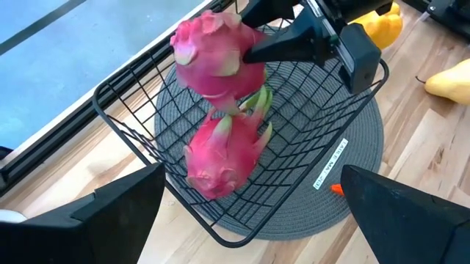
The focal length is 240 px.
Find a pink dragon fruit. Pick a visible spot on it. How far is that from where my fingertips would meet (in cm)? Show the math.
Where the fingertips would meet: at (258, 175), depth: about 11.0 cm
Pink dragon fruit: at (213, 39), depth: about 21.3 cm
Ahead = object depth - fingertip depth = 21.3 - 11.0 = 10.3 cm
Right of the fingertips: about -3.1 cm
Down from the fingertips: about -10.4 cm
Total distance = sqrt(ahead^2 + right^2 + down^2) = sqrt(10.3^2 + (-3.1)^2 + (-10.4)^2) = 15.0 cm
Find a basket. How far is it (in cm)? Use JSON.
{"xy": [294, 111], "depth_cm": 40.0}
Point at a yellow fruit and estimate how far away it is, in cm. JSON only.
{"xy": [448, 84], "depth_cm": 39.8}
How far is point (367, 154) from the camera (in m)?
0.380
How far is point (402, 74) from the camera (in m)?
0.440
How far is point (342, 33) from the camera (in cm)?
19.3
